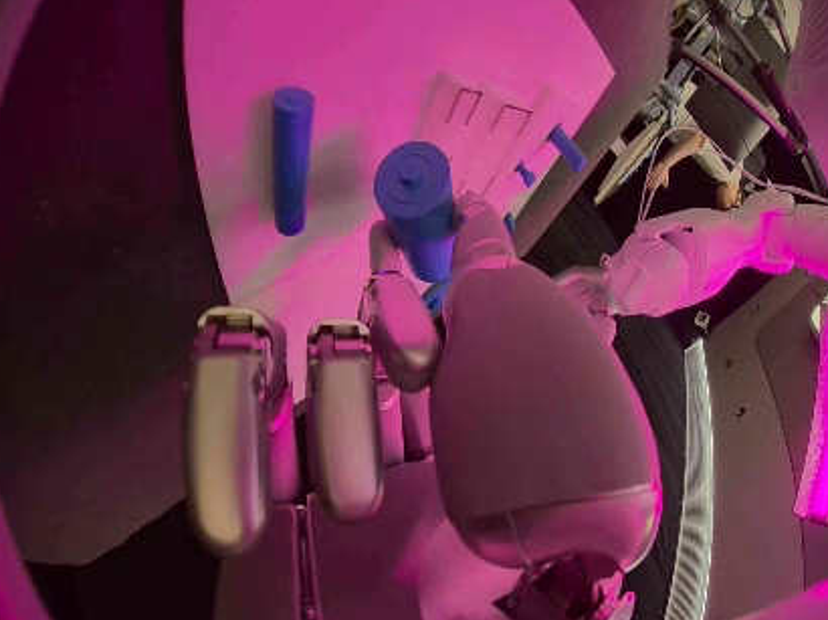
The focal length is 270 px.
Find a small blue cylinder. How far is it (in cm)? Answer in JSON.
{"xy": [291, 108], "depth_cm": 7.0}
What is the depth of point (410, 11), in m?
0.083
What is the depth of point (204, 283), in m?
0.103
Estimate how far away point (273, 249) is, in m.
0.123
